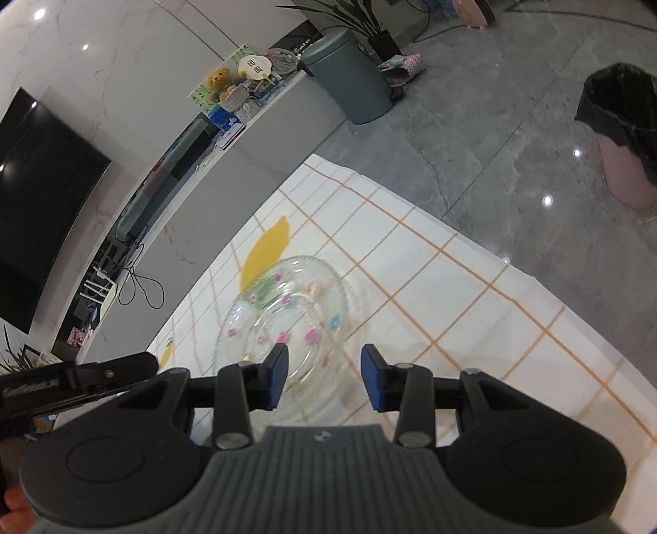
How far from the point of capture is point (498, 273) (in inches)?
6.61

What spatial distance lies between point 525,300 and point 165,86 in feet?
5.03

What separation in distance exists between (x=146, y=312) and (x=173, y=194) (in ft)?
1.97

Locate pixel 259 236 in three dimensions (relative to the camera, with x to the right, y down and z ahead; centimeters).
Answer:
(-8.1, -3.6, 35.9)

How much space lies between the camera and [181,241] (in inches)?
49.59

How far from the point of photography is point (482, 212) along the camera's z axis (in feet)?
2.15

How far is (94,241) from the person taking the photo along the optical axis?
1269 millimetres

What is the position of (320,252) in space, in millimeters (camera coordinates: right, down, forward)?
(-7, -13, 274)

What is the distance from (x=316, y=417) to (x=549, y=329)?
0.493 feet

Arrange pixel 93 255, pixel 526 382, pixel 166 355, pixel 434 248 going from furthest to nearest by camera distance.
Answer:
pixel 93 255
pixel 166 355
pixel 434 248
pixel 526 382

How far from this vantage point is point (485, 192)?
0.68 meters

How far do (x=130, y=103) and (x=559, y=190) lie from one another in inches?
63.44

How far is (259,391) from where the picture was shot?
89mm

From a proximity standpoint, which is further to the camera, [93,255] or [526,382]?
[93,255]

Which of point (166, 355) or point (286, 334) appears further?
point (166, 355)

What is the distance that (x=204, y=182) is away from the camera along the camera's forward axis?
1.19 metres

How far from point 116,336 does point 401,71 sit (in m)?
1.85

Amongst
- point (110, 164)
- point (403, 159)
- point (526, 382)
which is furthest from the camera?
point (110, 164)

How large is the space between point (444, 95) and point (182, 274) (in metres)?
1.34

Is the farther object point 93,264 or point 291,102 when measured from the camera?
point 93,264

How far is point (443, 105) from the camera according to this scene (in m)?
0.96

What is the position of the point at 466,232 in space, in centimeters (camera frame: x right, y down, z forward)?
(31.1, -7.9, 65.2)

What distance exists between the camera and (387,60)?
4.029ft
